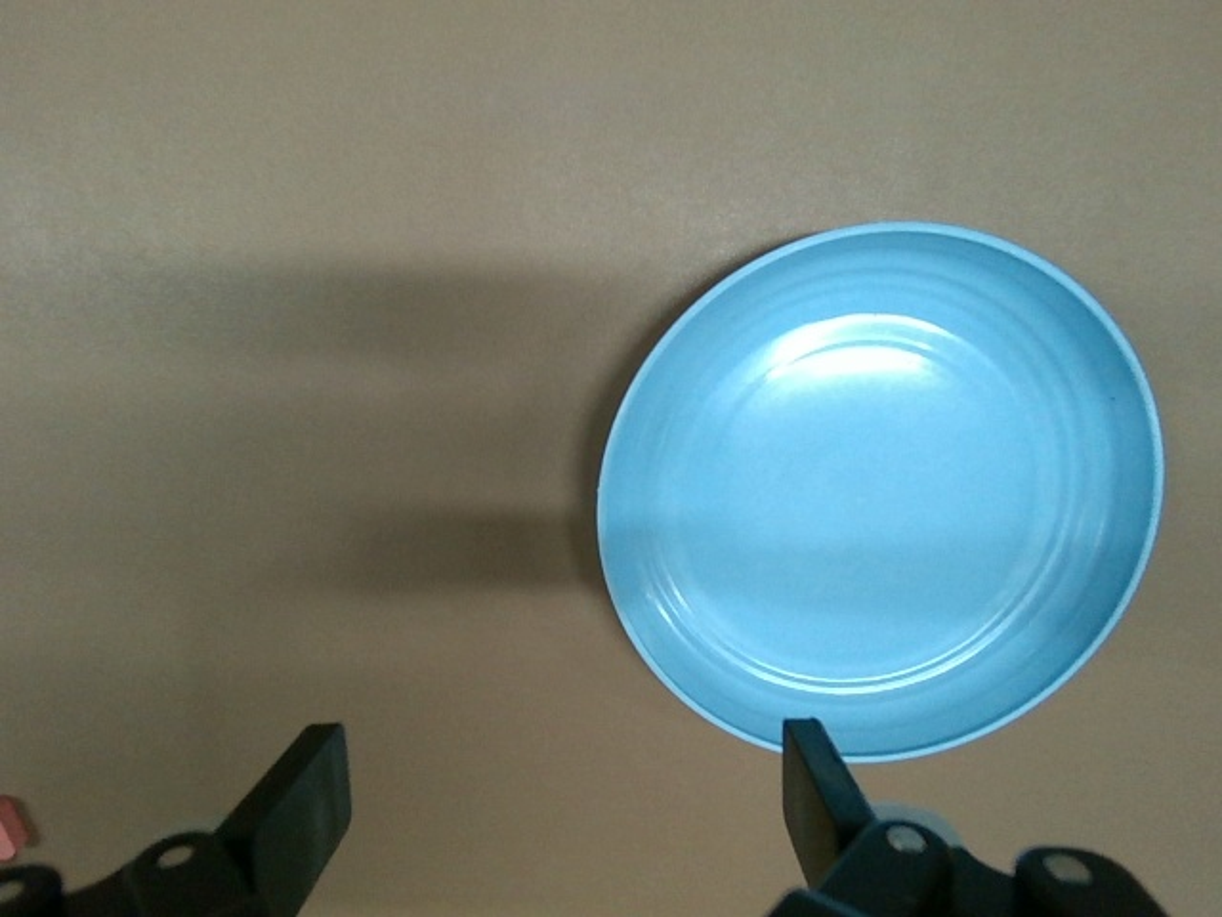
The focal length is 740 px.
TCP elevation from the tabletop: 125 mm
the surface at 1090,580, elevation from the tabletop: 18 mm
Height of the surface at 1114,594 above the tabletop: 24 mm
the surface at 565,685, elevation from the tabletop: 0 mm
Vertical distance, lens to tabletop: 271 mm
